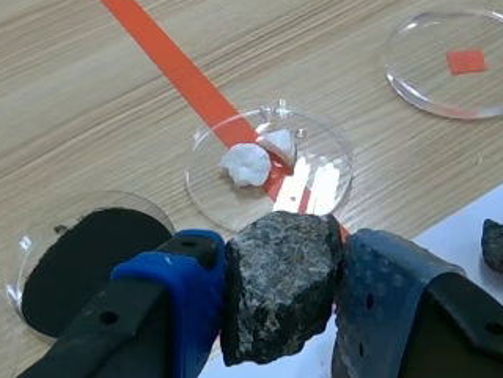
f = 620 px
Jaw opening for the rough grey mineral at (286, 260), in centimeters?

Looks like 2.3 centimetres.

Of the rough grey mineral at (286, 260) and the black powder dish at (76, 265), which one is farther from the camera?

My answer is the black powder dish.

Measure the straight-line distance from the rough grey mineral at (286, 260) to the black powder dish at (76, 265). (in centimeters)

~20.7 centimetres

